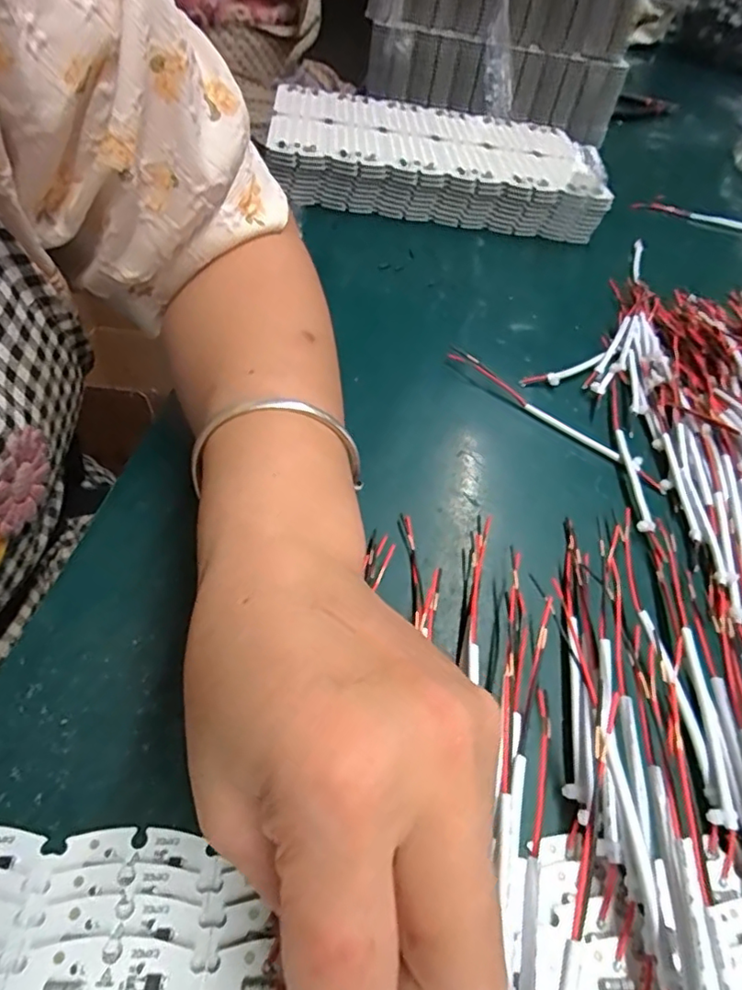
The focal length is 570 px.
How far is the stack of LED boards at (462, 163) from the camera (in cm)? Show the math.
Opposite edges: (266, 141), (614, 198)
Physical size ≈ 33.0 cm
Apparent size = √((614 - 266)² + (198 - 141)²) = 353 px
Distance from the camera = focal length × physical size / apparent size = 570 × 33.0 / 353 = 53.3 cm
